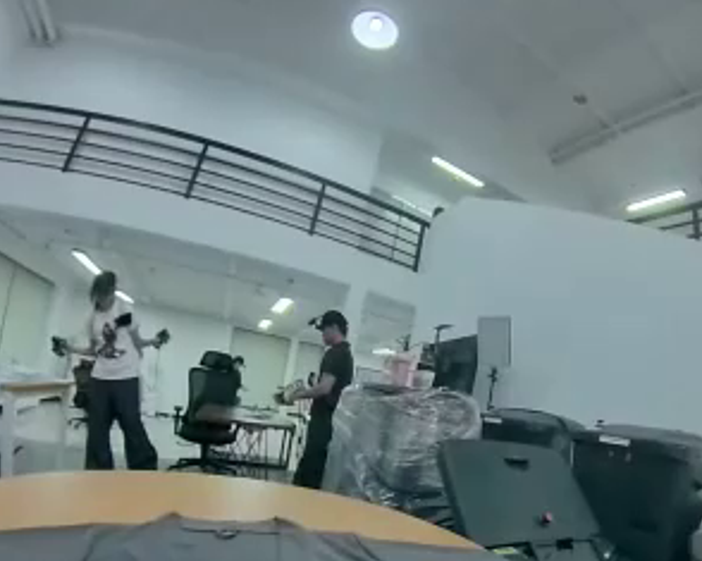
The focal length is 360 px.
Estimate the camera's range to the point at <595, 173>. roughly 6.07 meters
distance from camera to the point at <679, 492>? roughly 0.76 meters
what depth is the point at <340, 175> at roughly 5.11 meters
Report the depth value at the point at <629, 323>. roughly 1.91 meters
